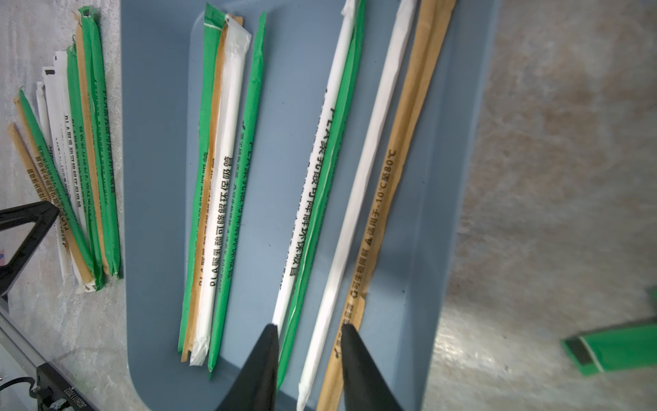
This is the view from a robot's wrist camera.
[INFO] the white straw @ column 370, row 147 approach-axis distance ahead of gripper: 5.1 cm
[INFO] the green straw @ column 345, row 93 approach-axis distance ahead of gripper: 6.5 cm
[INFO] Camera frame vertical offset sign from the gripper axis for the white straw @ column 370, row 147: up
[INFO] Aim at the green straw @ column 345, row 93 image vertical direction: up
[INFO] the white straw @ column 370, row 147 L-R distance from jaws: 2.6 cm right
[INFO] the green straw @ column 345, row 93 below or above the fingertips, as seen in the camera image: above
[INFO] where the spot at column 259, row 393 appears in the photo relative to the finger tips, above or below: below
